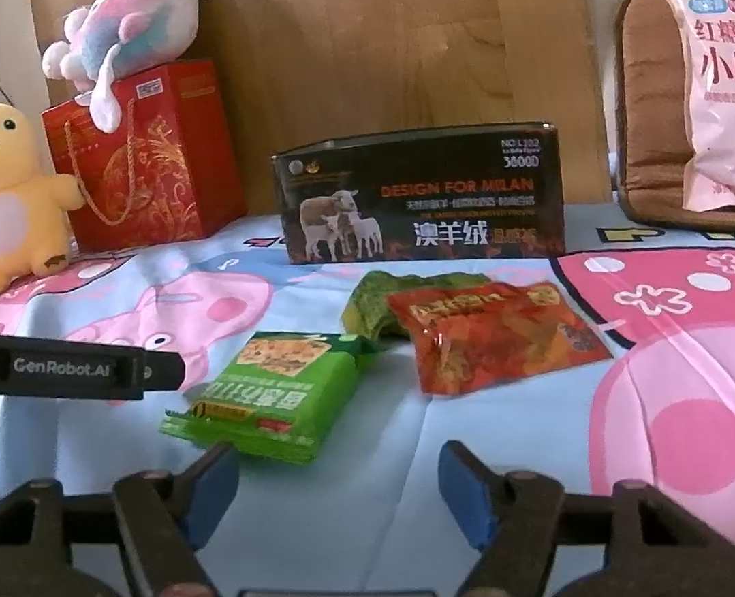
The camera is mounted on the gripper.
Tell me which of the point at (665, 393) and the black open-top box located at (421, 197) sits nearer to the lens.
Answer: point at (665, 393)
